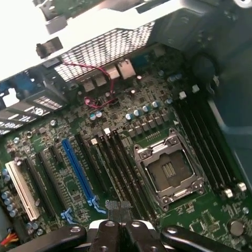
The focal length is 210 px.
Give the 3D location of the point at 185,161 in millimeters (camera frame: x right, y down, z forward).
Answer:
(84, 50, 300)

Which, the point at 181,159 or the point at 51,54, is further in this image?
the point at 181,159

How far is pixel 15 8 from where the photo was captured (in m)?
0.308

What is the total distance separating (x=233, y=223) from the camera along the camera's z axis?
29.8cm

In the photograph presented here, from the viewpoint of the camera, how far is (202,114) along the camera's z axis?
30.5cm

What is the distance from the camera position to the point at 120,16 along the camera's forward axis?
0.157 meters

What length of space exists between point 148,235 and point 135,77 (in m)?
0.243

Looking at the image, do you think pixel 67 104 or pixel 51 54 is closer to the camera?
pixel 51 54

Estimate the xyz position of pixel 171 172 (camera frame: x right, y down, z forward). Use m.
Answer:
(0.065, 0.067, 0.298)

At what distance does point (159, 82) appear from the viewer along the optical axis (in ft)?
0.995

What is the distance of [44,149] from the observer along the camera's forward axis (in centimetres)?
28.7

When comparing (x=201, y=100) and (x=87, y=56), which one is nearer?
(x=87, y=56)

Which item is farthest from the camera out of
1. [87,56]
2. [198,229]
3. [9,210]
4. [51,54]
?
[198,229]

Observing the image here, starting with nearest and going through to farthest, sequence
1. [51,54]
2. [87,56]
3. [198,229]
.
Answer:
[51,54] < [87,56] < [198,229]

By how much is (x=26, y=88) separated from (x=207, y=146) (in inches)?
9.74

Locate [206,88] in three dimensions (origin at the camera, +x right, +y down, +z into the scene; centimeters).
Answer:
(11.0, -5.1, 29.6)

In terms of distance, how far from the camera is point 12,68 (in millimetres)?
142

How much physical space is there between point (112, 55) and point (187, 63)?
0.385 feet

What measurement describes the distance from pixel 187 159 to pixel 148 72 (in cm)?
13.4

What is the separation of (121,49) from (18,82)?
0.406ft

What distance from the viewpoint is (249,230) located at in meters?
0.305

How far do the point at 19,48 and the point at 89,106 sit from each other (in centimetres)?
14.5

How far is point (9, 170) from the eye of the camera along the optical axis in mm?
267
